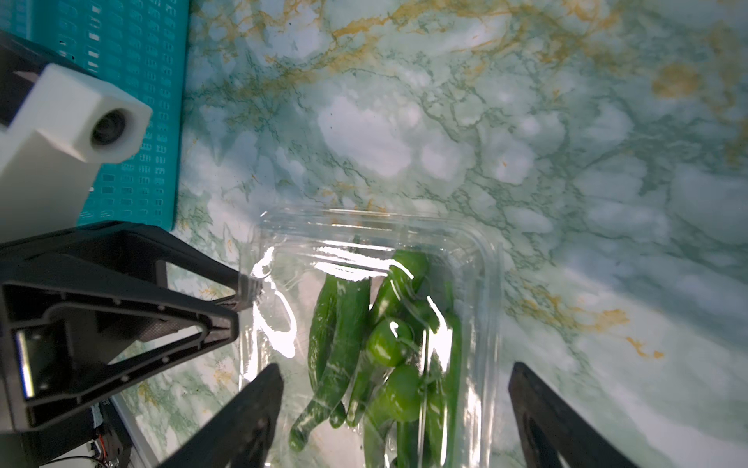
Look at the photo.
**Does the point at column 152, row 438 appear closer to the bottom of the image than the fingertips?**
Yes.

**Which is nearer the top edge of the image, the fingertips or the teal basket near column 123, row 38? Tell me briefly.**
The teal basket near column 123, row 38 is closer to the top edge than the fingertips.

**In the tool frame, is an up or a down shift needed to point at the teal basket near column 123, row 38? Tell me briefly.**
It's up in the gripper's frame.

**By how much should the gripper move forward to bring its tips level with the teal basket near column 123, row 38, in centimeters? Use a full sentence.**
Projected onto the approach axis, the distance from the fingertips to the teal basket near column 123, row 38 comes to 21.1 centimeters.

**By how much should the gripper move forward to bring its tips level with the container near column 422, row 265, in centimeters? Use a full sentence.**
Projected onto the approach axis, the distance from the fingertips to the container near column 422, row 265 comes to 5.3 centimeters.

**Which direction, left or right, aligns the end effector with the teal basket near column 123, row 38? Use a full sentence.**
The teal basket near column 123, row 38 is positioned to the gripper's left.

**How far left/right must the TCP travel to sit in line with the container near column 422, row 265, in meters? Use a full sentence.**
The left/right displacement of the container near column 422, row 265 relative to the tool tip is 0.018 meters to the right.

